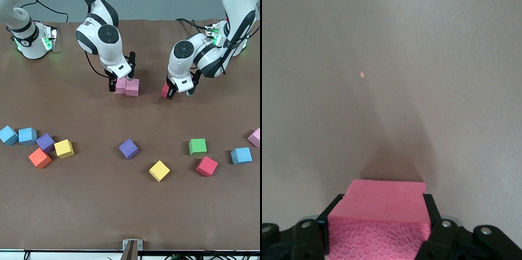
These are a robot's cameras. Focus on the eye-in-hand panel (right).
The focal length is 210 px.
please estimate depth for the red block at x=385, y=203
128 mm
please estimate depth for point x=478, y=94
155 mm
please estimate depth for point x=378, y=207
123 mm
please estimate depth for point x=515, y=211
164 mm
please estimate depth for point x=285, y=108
177 mm
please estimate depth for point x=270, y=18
168 mm
